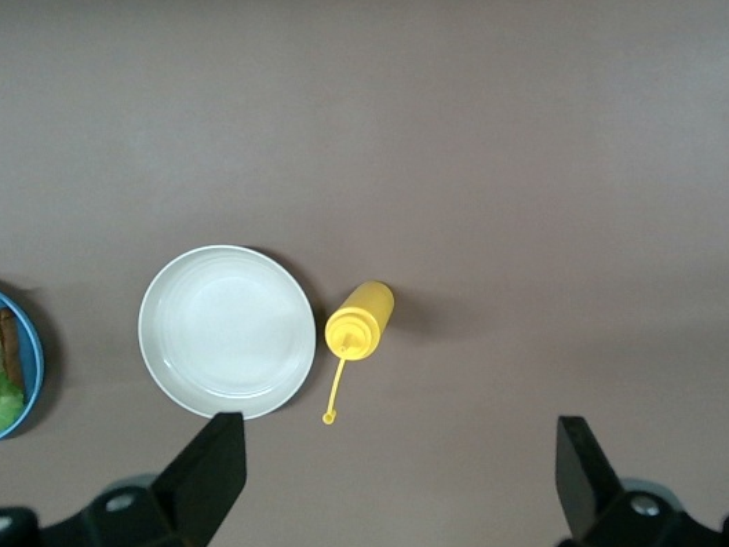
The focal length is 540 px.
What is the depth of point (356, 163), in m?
0.589
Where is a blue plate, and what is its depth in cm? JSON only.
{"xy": [28, 338], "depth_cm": 60.8}
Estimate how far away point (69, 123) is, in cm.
59.4
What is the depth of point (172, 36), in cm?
58.0
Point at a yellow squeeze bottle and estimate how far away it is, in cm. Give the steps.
Position in the image: (356, 327)
Edges: (325, 337), (363, 358)
Apparent size = √((363 − 325)² + (358 − 337)²) = 43 px
True size ≈ 3.8 cm
Depth = focal length × true size ÷ apparent size = 540 × 3.8 ÷ 43 = 47.7 cm
